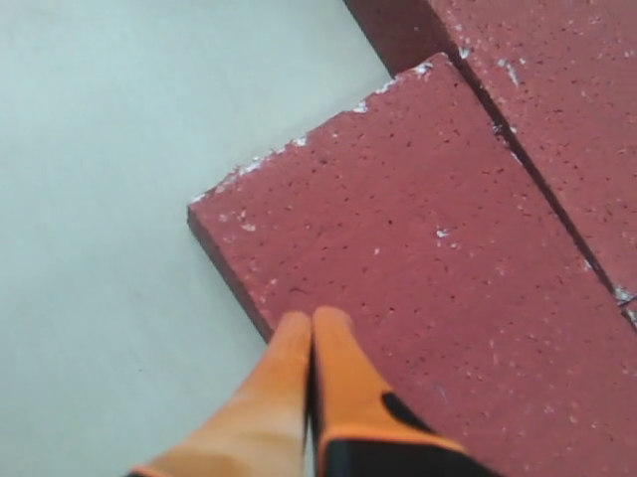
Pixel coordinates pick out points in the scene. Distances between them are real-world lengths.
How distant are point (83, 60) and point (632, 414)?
0.858ft

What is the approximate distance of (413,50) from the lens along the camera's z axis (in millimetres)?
221

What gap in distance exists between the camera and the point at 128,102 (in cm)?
21.1

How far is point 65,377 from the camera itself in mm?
186

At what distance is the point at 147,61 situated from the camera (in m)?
0.216

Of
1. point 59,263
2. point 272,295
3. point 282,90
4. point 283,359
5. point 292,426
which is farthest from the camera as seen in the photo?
point 282,90

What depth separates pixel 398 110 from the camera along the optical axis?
0.186m

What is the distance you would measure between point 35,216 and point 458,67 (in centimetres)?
17.9

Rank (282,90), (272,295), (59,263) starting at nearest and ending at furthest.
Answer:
(272,295) → (59,263) → (282,90)

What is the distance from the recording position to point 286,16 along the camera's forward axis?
23.6cm

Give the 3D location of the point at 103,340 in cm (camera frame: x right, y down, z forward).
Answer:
(-8.3, 4.8, 19.2)

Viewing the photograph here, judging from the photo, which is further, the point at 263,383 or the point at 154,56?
the point at 154,56

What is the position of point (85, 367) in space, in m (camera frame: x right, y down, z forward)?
(-0.088, 0.057, 0.188)

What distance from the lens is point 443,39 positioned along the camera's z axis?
20.2 centimetres

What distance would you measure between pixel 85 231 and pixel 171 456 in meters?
0.156

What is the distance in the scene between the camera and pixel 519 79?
0.201 m

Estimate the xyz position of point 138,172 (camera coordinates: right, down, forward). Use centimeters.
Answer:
(-7.5, -1.9, 20.7)

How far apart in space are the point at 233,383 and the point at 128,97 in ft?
0.419

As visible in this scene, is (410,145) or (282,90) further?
(282,90)

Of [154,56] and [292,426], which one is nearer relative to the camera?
[292,426]

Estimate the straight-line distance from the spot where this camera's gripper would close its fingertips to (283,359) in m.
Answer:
0.031

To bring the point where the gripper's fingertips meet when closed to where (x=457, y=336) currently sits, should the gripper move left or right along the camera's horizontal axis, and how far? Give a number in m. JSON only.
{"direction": "right", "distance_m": 0.051}

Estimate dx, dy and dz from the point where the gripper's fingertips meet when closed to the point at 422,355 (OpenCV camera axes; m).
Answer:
(0.037, 0.016, 0.052)

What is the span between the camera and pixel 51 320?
0.189 m

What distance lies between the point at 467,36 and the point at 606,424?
15.9cm

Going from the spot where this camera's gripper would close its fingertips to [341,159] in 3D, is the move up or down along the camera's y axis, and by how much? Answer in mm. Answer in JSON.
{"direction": "up", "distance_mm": 53}

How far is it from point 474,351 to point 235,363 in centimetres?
9.4
